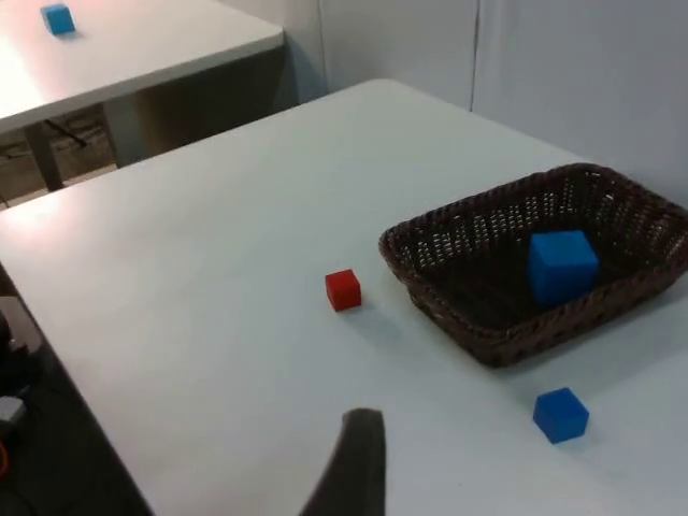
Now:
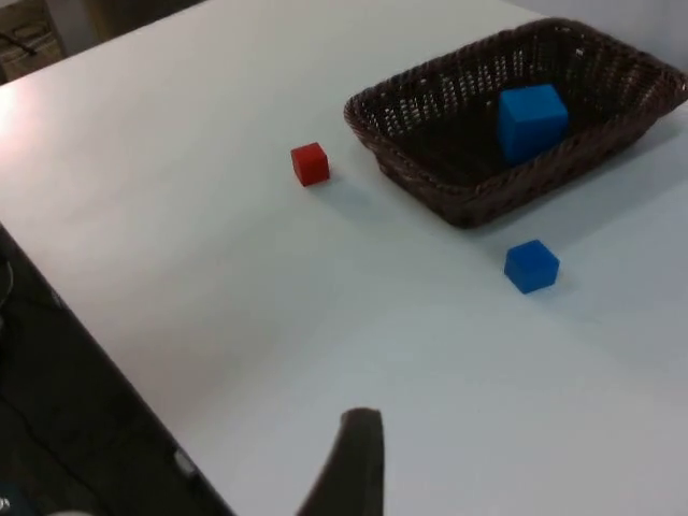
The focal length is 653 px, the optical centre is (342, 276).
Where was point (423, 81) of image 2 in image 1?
[456, 217]
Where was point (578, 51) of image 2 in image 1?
[609, 196]
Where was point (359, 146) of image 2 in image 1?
[392, 277]
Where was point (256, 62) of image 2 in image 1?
[297, 185]
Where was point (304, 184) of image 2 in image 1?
[336, 309]
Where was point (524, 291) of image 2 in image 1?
[552, 441]
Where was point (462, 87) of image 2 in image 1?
[494, 224]
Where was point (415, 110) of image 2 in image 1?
[447, 244]
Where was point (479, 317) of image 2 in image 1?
[507, 466]
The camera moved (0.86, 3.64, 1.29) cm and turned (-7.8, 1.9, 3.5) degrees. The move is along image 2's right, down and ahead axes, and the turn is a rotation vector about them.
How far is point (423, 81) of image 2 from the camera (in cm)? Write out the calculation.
Match in image 1: (456, 217)
Lens distortion: small
Without the rotation = (456, 217) rotated by (7.8, -1.9, -3.5) degrees = (429, 120)
Shift in y = 120 - 81 = 39 px
Pixels from centre = 120 - 276 = -156 px
Depth = (focal length * move down - pixels from centre * move ahead) / shift = (653 * 3.64 - (-156) * 1.29) / 39 = (2376.92 - (-201.24)) / 39 = 2578.16 / 39 = 66.1 cm
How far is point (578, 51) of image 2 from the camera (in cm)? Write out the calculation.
Match in image 1: (609, 196)
Lens distortion: small
Without the rotation = (609, 196) rotated by (7.8, -1.9, -3.5) degrees = (583, 89)
Shift in y = 89 - 51 = 38 px
Pixels from centre = 89 - 276 = -187 px
Depth = (focal length * move down - pixels from centre * move ahead) / shift = (653 * 3.64 - (-187) * 1.29) / 38 = (2376.92 - (-241.23)) / 38 = 2618.15 / 38 = 68.9 cm
